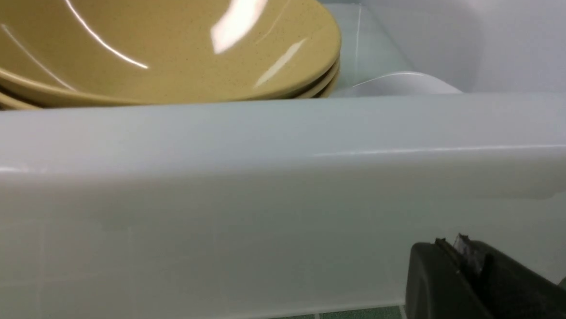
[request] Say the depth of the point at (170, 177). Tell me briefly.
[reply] Approximately 11.5 centimetres.
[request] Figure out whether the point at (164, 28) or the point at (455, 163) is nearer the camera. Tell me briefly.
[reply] The point at (455, 163), by the look of it.
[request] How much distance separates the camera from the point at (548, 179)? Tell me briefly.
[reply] It's 13.9 centimetres away.
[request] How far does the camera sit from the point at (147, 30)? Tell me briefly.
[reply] Estimated at 34.2 centimetres.
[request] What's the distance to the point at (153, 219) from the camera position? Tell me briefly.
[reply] I'd say 12.9 centimetres.
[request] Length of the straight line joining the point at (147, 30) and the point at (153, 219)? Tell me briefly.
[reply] Approximately 25.2 centimetres.
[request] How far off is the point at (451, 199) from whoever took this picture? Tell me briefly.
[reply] Close to 14.2 centimetres.
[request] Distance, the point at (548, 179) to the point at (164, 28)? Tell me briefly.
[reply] Straight line: 29.5 centimetres.
